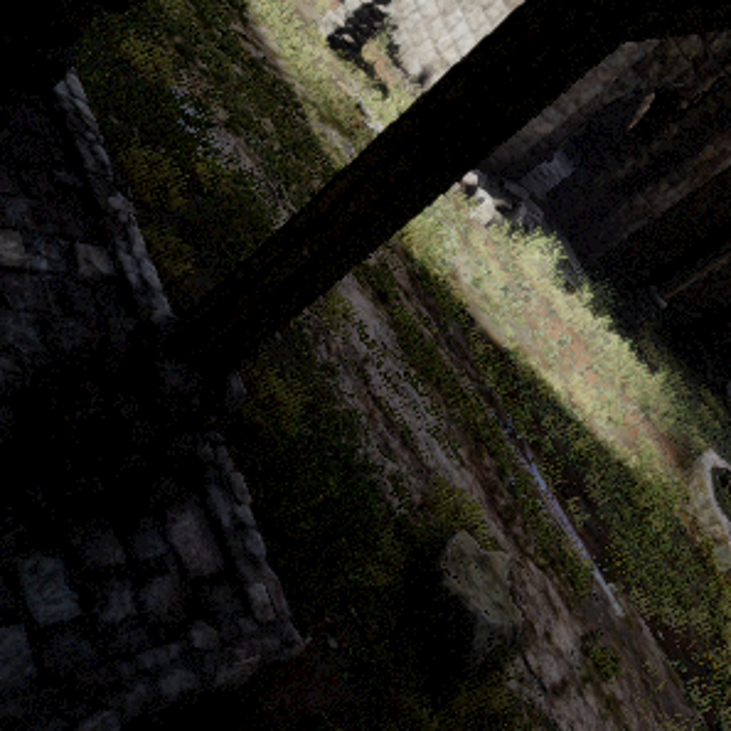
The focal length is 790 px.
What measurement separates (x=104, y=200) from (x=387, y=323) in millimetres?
4617

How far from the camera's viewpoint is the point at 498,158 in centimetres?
1665

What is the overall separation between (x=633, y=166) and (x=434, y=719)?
15177 millimetres

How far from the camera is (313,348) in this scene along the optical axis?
8.91 meters

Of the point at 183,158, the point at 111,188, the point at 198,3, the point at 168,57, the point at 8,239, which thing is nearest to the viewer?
the point at 8,239

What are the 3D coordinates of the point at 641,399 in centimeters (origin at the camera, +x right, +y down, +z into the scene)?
(617, 77, 1690)

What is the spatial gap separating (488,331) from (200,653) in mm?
8711

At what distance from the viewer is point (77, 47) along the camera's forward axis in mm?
8292

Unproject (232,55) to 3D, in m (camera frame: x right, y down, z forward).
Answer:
(-1.87, -4.52, 11.69)

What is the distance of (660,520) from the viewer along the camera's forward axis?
41.8 ft

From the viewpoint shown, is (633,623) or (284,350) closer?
(284,350)

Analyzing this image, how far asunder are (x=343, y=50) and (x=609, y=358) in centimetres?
844

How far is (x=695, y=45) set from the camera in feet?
51.2

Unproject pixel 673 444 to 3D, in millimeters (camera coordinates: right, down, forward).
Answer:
(6844, 1745, 16754)

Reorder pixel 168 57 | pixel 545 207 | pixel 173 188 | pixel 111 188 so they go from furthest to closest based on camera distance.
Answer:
pixel 545 207, pixel 168 57, pixel 173 188, pixel 111 188

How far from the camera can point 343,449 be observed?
831cm

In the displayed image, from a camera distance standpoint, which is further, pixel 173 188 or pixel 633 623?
pixel 633 623

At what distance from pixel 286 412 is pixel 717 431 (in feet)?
54.9

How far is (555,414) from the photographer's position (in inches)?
496

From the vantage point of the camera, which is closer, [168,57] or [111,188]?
[111,188]

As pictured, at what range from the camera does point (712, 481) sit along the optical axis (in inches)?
620

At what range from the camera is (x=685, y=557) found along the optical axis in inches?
516

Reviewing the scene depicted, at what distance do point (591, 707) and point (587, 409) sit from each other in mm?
5826
